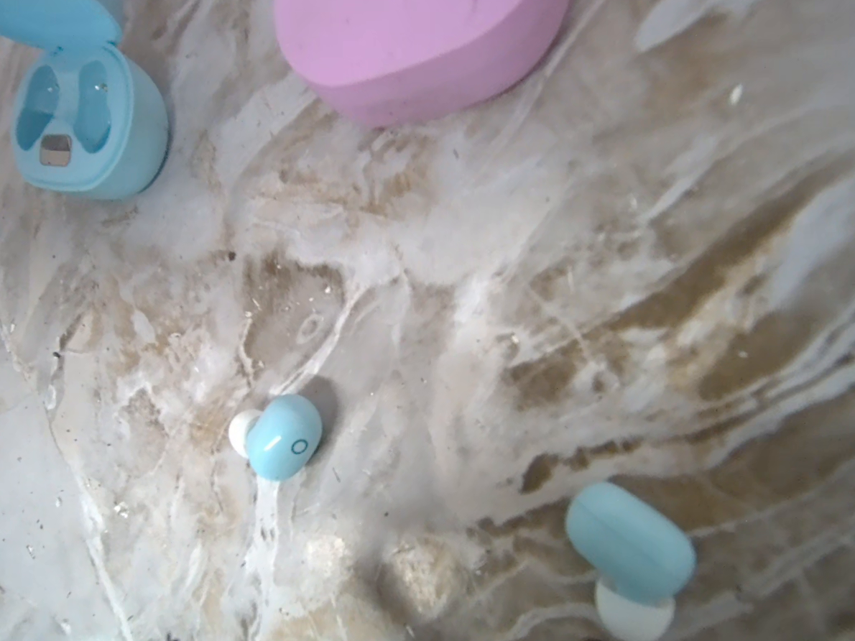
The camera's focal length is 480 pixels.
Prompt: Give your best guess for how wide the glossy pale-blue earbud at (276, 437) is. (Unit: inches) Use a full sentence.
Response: The physical width of the glossy pale-blue earbud at (276, 437) comes out to 0.8 inches.

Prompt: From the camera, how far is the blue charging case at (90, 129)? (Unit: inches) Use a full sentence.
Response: The camera is separated from the blue charging case at (90, 129) by 5.7 inches.

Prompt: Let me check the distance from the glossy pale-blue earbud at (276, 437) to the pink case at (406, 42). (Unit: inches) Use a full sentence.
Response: Between the glossy pale-blue earbud at (276, 437) and the pink case at (406, 42), the distance is 3.2 inches.

